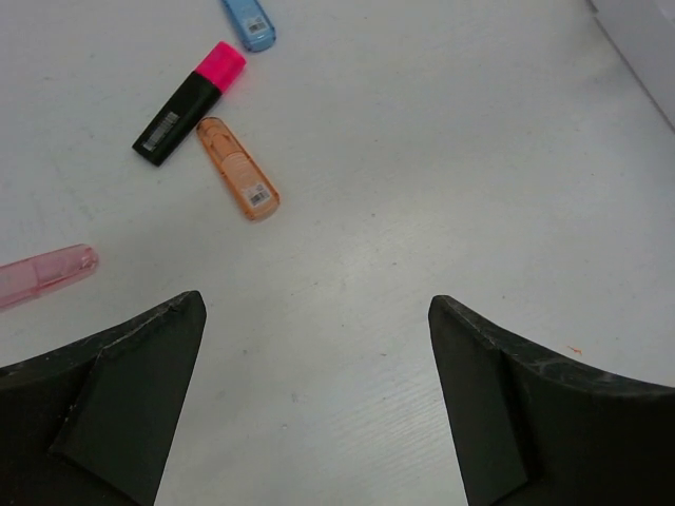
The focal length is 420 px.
- In this image, is the translucent orange pastel highlighter @ (249, 185) less than 9.8cm from the tips of the fingers?
Options: Yes | No
- No
- What lateral correction lines the TCP up with the pink cap @ (224, 63)?
Options: right 7.4cm | left 7.4cm
- left 7.4cm
- Is the blue marker @ (256, 32) left or right of the gripper, and by how much?
Options: left 5.2cm | right 5.2cm
- left 5.2cm
- tcp to the blue marker @ (256, 32) along the approach axis, how far
Options: 24.8cm | 84.7cm | 45.9cm | 156.5cm
- 24.8cm
- How close are the fingertips to the pink-capped marker @ (29, 278), distance-wise?
Options: 22.8cm | 11.1cm
- 22.8cm
